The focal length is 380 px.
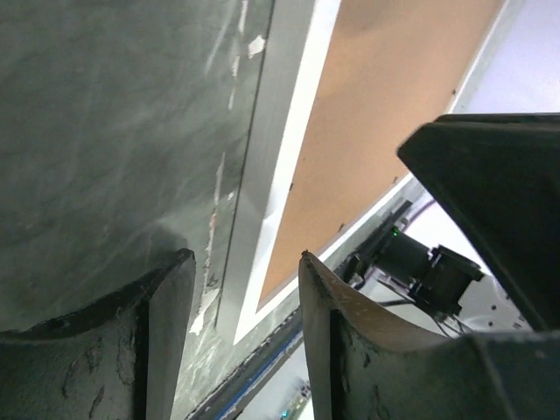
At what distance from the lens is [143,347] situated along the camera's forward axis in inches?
3.27

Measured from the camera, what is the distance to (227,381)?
0.299 metres

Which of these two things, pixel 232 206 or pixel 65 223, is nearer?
pixel 65 223

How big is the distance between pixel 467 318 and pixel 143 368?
17.86 inches

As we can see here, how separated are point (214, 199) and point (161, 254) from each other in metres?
0.029

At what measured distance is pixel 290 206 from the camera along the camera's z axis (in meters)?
0.198

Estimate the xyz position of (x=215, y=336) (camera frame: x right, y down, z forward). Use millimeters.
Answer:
(-40, 78, 230)

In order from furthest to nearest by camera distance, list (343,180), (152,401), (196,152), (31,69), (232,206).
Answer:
(343,180) > (232,206) > (196,152) > (152,401) > (31,69)

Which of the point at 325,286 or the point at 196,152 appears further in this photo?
the point at 196,152

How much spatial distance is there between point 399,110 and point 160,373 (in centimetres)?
24.7

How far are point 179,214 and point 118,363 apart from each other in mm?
72

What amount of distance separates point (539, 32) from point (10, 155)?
0.729m

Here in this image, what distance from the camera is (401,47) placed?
0.737 feet

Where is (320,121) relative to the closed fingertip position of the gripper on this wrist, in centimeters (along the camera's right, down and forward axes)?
(3.3, -6.0, 3.2)

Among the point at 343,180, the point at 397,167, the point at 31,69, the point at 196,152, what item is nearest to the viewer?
the point at 31,69

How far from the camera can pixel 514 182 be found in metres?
0.095

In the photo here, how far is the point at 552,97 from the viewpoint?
61.1 centimetres

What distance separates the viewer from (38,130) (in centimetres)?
7.8

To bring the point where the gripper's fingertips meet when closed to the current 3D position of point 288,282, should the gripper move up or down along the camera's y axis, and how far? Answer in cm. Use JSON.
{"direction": "down", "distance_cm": 3.0}

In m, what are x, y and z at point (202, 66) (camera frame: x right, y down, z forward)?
(-0.022, -0.041, 0.107)

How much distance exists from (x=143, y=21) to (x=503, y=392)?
0.094 meters

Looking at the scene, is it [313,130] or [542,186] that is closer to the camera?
[542,186]

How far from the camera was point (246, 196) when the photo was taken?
0.162 metres

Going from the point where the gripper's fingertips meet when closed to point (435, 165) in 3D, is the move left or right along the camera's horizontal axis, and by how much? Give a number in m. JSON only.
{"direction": "right", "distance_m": 0.056}

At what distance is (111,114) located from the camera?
0.091 meters

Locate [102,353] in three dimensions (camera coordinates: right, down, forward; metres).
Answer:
(-0.030, 0.024, 0.062)

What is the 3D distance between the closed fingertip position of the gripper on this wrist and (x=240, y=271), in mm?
39
